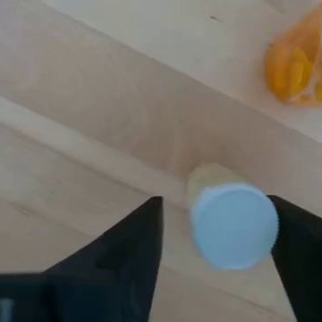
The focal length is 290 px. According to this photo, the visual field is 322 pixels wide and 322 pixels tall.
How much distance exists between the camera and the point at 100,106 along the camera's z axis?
0.485 feet

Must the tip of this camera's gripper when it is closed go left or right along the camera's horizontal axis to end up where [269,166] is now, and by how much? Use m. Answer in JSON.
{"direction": "right", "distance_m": 0.035}

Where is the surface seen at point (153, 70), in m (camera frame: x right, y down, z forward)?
(-0.003, -0.044, 0.144)

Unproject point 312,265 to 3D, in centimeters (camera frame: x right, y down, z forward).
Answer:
(3.9, 2.7, 7.1)

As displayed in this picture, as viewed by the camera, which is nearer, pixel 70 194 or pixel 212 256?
pixel 212 256

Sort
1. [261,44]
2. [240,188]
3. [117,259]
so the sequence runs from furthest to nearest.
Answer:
[261,44], [240,188], [117,259]

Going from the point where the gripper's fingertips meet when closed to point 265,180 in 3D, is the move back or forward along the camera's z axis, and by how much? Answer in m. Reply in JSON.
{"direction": "forward", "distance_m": 0.041}

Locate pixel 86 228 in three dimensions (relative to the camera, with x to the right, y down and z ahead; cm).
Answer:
(-3.9, 3.5, 15.7)

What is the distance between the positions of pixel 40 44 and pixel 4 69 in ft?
0.070

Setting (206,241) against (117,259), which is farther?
(206,241)

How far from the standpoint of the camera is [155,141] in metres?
0.149

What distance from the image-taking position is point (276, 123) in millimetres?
144

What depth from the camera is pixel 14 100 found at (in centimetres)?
14.9

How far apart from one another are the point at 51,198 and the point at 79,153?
28 millimetres

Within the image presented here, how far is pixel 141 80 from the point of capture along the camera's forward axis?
14.5 cm

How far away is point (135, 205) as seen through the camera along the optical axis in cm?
15.4

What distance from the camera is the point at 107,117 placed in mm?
148

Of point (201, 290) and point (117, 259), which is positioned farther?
point (201, 290)

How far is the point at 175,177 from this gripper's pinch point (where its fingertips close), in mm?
46

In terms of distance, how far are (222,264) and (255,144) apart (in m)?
0.077

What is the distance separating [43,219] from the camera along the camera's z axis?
6.18 inches

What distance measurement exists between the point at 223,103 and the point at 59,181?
0.304ft

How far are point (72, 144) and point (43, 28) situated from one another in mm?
56

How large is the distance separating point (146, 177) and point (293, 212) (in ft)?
0.267

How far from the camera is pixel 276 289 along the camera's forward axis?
0.157 meters

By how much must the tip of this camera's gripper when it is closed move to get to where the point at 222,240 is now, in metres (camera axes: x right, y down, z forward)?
(-0.003, 0.006, -0.020)

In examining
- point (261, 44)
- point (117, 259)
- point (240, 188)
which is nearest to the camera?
point (117, 259)
